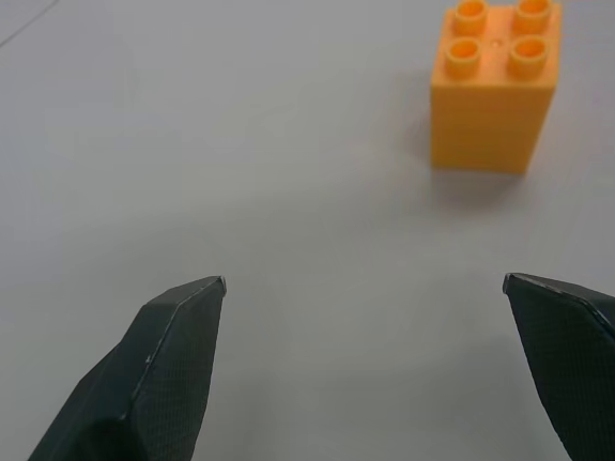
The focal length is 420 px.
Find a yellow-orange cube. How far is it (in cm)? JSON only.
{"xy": [495, 72], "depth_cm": 11.6}
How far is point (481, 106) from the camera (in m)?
0.120
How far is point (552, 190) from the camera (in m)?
0.129
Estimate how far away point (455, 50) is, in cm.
11.9
